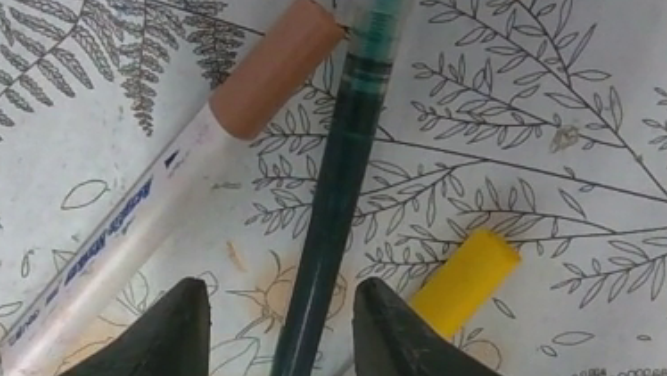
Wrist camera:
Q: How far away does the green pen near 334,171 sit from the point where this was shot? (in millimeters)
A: 164 millimeters
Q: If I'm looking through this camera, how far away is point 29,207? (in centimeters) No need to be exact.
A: 17 centimeters
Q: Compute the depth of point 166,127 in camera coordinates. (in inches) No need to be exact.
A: 7 inches
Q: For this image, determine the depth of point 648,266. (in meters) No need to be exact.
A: 0.18 meters
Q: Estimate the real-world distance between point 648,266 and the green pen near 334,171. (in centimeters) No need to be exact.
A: 8 centimeters
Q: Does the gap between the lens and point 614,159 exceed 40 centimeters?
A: no
